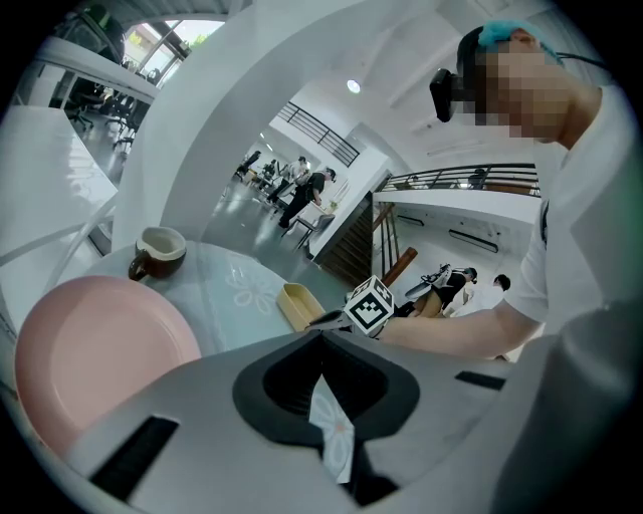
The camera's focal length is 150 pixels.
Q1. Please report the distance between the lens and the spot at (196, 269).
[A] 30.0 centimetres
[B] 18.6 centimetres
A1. A

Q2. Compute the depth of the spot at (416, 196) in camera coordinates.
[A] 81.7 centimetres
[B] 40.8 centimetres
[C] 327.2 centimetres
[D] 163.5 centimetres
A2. C

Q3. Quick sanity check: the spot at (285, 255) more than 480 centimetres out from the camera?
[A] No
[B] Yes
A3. A

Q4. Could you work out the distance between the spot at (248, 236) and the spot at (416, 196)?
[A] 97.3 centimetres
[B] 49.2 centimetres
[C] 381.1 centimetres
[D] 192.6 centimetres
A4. C

